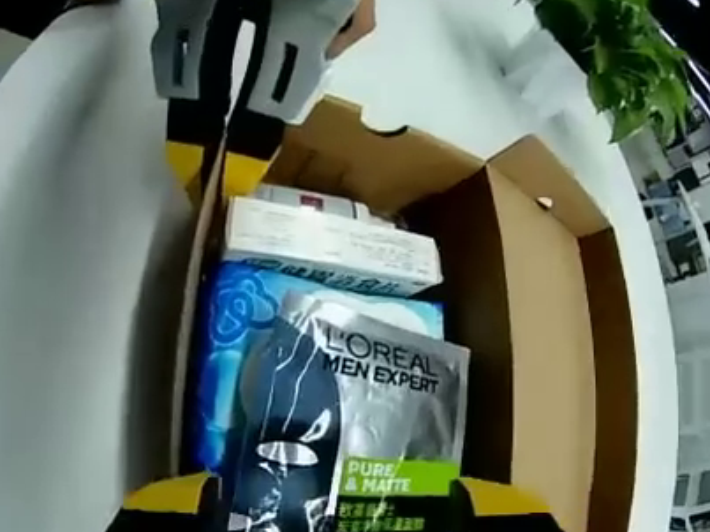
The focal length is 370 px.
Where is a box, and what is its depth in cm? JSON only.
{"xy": [346, 254], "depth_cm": 19.8}
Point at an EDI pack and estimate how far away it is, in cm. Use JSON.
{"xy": [340, 474], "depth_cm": 16.4}
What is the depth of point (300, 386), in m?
0.169
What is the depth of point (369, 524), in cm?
16.2
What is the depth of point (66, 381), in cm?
17.7
